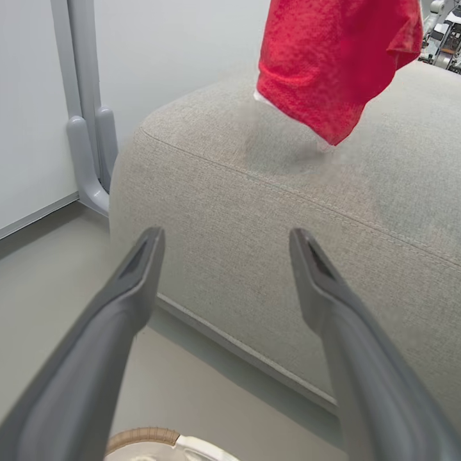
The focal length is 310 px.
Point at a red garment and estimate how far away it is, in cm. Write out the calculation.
Location: (338, 42)
Edges: (260, 72), (394, 72)
Span in the image = 394 - 260 = 134 px
Actual span: about 12.7 cm
Distance from the camera = focal length * actual span / span in the image = 310 * 12.7 / 134 = 29.4 cm
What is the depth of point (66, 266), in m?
0.638
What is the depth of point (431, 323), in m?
0.271
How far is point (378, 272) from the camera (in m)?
0.282
